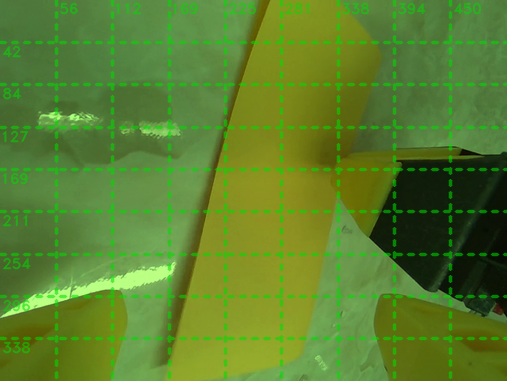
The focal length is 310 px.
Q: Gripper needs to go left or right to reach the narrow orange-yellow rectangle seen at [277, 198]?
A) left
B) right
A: B) right
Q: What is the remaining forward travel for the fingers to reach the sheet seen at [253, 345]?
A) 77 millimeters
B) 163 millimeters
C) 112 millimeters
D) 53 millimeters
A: D) 53 millimeters
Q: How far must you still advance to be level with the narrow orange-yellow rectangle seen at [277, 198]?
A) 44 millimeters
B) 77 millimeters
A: B) 77 millimeters
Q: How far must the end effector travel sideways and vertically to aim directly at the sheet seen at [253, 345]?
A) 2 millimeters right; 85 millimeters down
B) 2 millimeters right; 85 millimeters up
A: A) 2 millimeters right; 85 millimeters down
